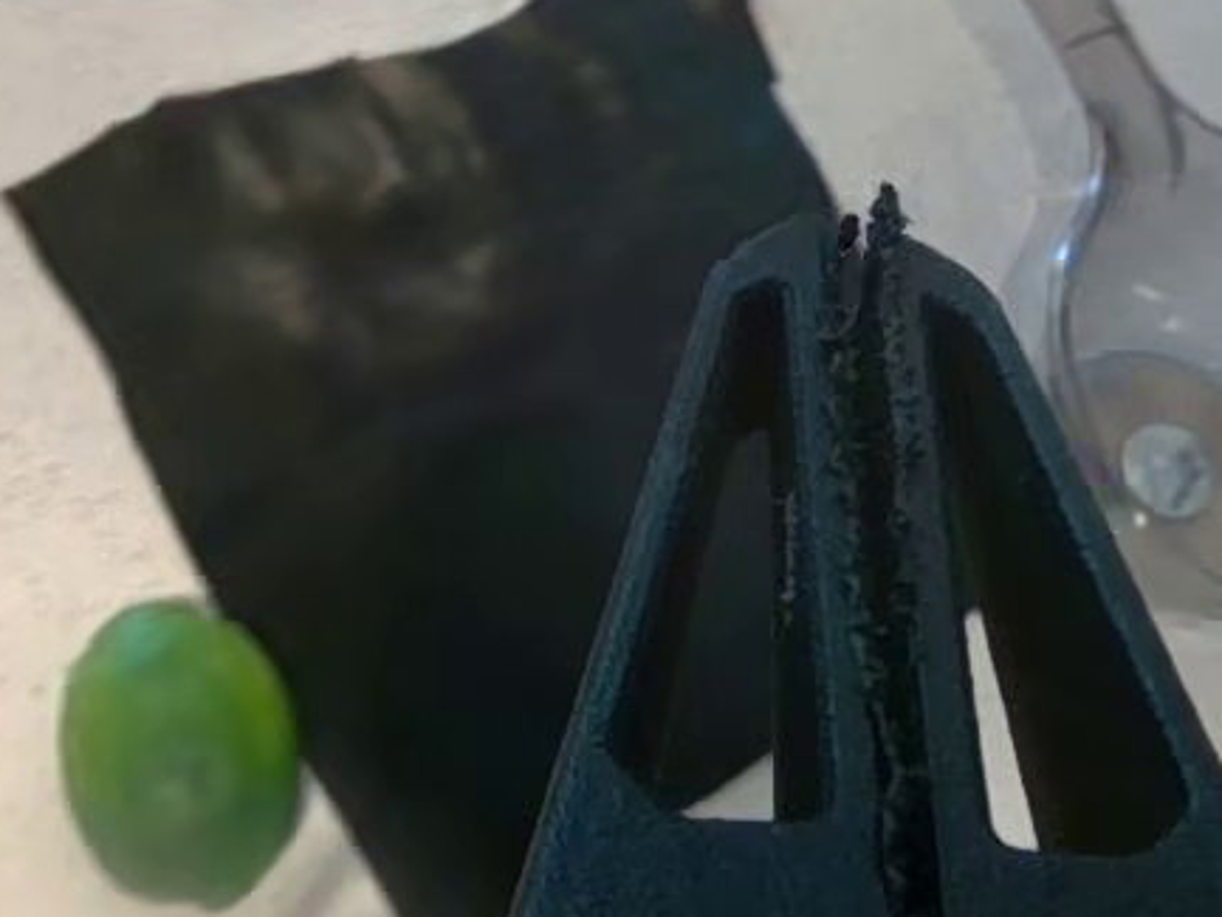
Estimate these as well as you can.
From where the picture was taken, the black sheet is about 58 centimeters away.
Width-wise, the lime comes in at 6 centimeters.
